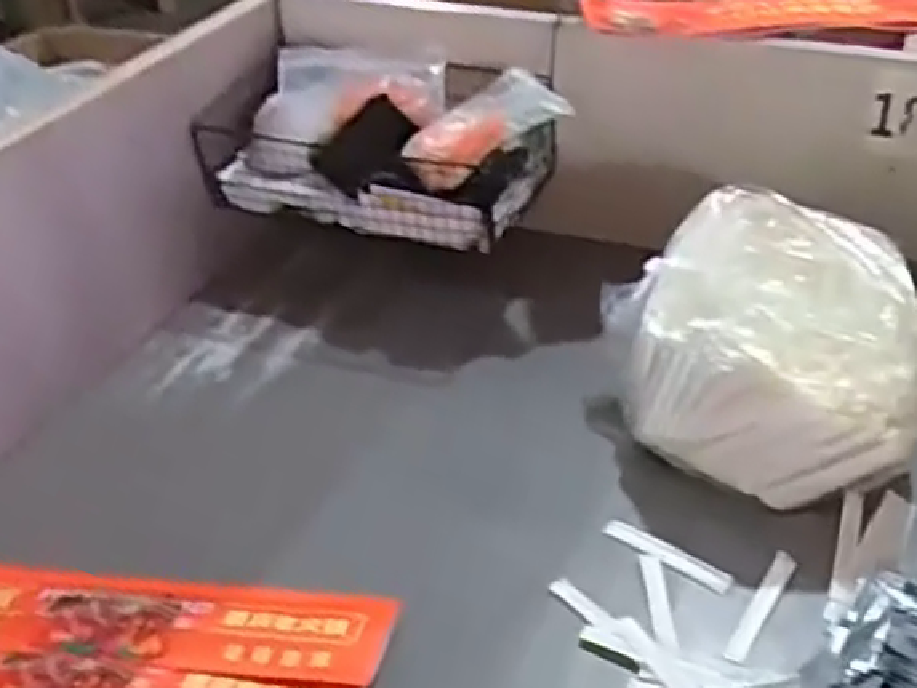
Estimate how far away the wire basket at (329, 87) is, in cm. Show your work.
Opposite edges: (203, 110), (552, 173)
Physical size ≈ 30.4 cm
Size in pixels = √((552 − 203)² + (173 − 110)²) = 355 px
Focal length ≈ 1070 px
Distance from the camera = focal length × physical size / size in pixels = 1070 × 30.4 / 355 = 91.6 cm
